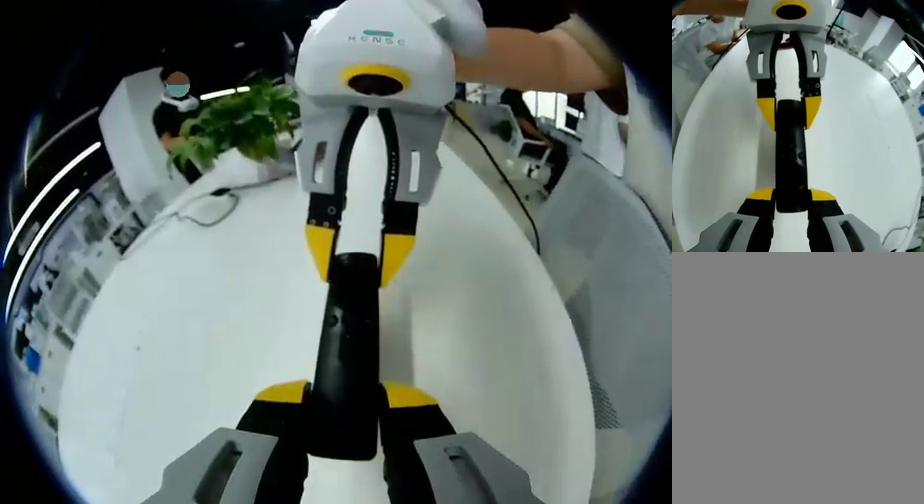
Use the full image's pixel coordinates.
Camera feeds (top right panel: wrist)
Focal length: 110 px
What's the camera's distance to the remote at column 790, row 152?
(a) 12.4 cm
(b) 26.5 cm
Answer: (a) 12.4 cm
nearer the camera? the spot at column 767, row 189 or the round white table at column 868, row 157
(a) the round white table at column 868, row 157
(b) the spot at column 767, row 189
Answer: (b) the spot at column 767, row 189
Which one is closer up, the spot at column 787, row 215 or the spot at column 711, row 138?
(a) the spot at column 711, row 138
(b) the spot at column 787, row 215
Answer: (b) the spot at column 787, row 215
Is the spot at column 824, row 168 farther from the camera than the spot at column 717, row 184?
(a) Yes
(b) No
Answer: (a) Yes
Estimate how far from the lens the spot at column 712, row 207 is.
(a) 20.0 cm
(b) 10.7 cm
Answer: (b) 10.7 cm
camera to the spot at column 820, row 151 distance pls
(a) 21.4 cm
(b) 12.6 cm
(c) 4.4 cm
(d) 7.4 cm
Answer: (a) 21.4 cm
